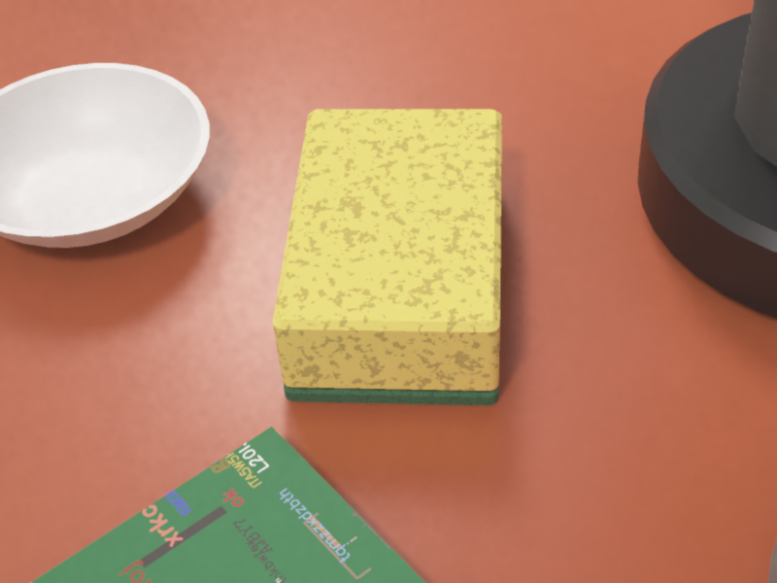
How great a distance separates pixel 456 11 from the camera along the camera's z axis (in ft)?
1.790

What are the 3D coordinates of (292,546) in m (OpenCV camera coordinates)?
(-0.026, 0.069, 0.353)

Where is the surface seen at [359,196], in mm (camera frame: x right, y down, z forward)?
(-9, -30, 414)

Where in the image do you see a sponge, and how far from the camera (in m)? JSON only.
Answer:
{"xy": [393, 259], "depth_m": 0.394}

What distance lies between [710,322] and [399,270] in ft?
0.343

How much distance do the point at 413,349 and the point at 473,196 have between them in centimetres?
5.9

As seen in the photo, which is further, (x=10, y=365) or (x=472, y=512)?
(x=10, y=365)

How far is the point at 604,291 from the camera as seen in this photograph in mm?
430

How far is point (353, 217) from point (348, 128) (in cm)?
4.4

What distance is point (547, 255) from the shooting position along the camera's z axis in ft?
1.453

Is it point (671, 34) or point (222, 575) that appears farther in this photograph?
point (671, 34)

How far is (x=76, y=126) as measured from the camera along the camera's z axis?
0.491 m

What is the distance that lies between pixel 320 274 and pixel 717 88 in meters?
0.156

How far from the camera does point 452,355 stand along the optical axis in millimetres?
382

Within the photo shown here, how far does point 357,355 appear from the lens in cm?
38.5

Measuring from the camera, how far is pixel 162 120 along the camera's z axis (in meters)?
0.483

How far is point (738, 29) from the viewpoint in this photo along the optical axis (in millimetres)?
468
